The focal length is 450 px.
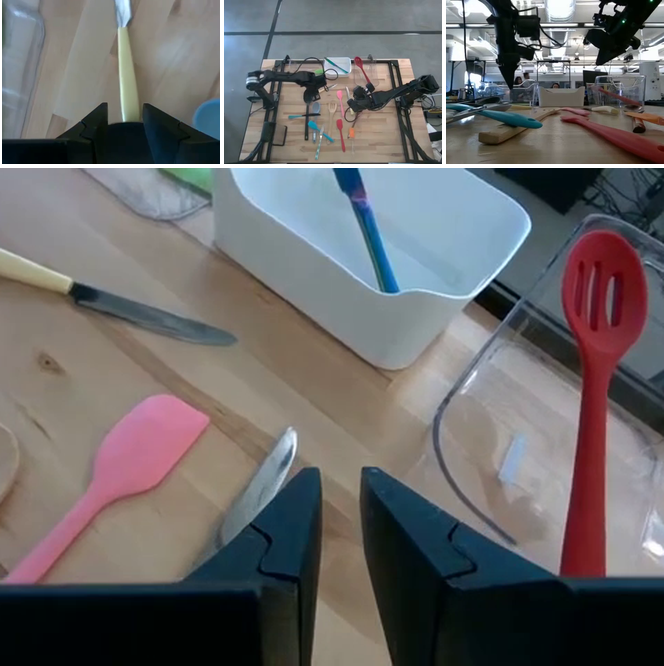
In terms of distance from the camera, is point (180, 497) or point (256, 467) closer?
point (180, 497)

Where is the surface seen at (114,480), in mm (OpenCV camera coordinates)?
(-110, 32, 221)

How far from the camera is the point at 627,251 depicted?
295 millimetres

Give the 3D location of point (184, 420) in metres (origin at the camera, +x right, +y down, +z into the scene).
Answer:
(-0.083, 0.002, 0.250)

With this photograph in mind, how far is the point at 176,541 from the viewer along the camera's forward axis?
0.218 meters

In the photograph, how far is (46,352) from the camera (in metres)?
0.248

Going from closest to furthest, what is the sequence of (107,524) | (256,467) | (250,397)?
(107,524) < (256,467) < (250,397)

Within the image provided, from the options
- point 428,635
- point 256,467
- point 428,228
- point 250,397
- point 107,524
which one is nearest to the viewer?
point 428,635

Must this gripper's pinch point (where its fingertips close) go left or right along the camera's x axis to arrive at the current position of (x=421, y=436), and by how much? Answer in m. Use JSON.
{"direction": "right", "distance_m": 0.053}

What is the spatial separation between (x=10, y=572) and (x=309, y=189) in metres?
0.340

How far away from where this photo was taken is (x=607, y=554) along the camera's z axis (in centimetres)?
29.2

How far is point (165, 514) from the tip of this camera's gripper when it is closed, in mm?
147

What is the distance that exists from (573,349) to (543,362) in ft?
0.076

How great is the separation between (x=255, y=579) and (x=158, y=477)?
18.9 centimetres

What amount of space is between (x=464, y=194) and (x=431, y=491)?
0.219m

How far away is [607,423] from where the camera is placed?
357mm

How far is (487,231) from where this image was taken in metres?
0.337

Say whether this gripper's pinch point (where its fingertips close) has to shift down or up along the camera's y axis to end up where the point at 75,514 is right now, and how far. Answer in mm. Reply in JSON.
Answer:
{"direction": "down", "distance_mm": 29}

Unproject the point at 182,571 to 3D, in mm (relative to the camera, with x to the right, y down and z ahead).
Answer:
(-72, 74, 213)

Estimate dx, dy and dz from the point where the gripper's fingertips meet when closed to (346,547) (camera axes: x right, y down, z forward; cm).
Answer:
(0.3, 5.2, 13.4)

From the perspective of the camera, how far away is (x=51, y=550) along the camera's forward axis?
0.646 feet

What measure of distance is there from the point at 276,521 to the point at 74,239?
12.21 inches

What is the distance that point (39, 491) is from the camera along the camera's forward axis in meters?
0.211

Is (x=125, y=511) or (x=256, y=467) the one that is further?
(x=256, y=467)

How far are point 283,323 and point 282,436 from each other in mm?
89

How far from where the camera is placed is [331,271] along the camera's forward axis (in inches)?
10.83

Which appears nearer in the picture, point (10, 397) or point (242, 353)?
point (10, 397)
